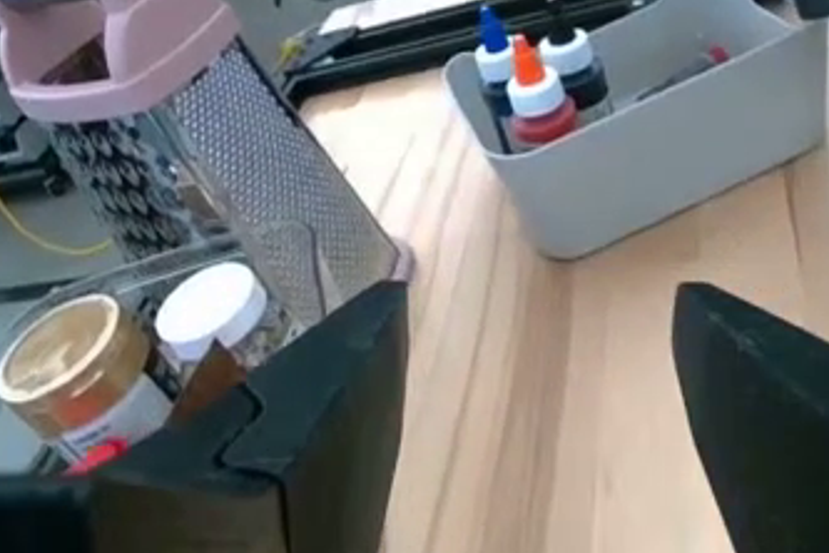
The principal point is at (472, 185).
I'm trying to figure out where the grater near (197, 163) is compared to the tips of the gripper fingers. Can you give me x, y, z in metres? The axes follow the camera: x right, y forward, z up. [-0.137, 0.262, 0.029]
